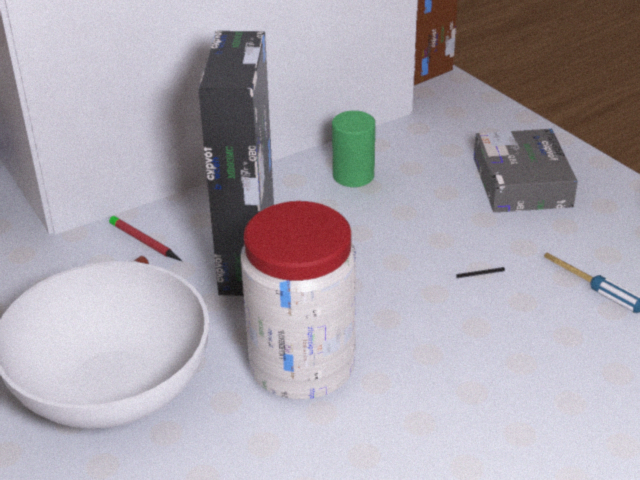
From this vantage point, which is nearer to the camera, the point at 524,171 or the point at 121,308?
the point at 121,308

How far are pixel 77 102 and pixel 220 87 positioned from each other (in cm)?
17.5

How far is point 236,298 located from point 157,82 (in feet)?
0.627

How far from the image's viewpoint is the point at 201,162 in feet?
3.112

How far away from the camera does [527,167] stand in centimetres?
92.6

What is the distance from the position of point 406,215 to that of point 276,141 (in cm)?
14.5

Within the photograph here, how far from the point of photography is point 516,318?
819 millimetres

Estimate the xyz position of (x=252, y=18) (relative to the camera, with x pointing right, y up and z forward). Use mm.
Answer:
(-56, 184, 895)

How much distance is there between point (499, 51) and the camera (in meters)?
2.789

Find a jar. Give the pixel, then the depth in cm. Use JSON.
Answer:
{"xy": [299, 299], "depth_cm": 69.1}

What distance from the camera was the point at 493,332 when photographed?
0.807 meters

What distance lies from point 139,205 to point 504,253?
316mm

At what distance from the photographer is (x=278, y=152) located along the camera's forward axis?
98.9 cm

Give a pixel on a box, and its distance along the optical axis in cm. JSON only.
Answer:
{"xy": [235, 145], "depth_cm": 75.5}

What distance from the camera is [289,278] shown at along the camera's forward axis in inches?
26.95

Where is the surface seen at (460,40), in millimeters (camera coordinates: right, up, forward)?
(370, 526, 2839)

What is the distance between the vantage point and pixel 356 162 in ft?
3.078

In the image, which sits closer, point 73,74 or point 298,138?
point 73,74

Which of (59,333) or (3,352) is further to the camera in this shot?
(59,333)
